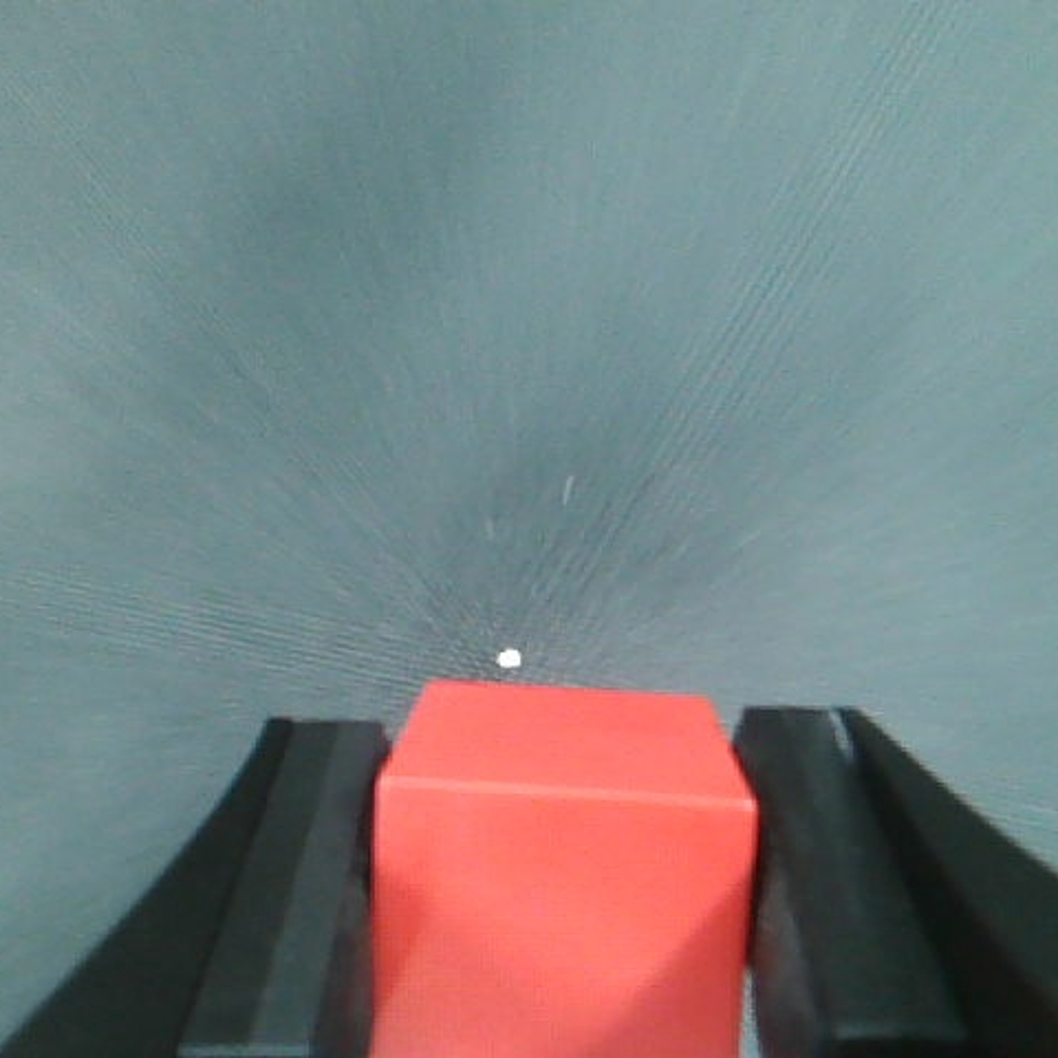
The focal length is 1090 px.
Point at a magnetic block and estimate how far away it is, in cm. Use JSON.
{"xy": [565, 832], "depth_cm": 9.7}
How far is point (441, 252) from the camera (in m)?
0.21
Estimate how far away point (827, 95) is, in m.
0.22
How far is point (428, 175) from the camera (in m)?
0.21
